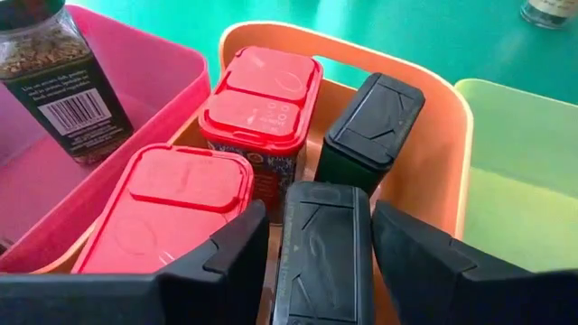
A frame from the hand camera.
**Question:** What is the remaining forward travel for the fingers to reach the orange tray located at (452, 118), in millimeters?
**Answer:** 49 mm

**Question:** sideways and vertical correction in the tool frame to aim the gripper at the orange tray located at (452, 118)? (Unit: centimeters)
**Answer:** right 7.0 cm, up 2.7 cm

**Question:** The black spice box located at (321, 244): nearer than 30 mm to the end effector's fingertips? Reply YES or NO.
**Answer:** YES

